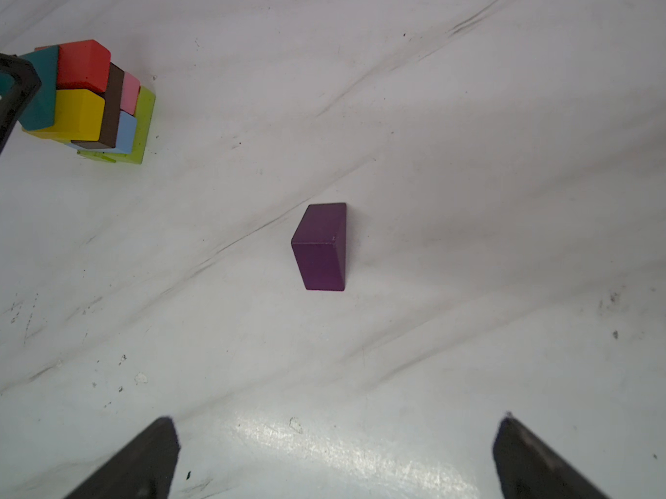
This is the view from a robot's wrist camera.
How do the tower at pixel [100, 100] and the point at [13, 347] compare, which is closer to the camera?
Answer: the tower at pixel [100, 100]
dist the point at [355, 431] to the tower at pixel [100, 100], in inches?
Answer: 11.3 inches
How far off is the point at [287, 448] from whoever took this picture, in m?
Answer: 0.227 meters
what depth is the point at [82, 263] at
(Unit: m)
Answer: 0.300 meters
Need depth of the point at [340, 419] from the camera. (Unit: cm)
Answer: 21.8 centimeters
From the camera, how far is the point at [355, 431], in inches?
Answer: 8.5 inches
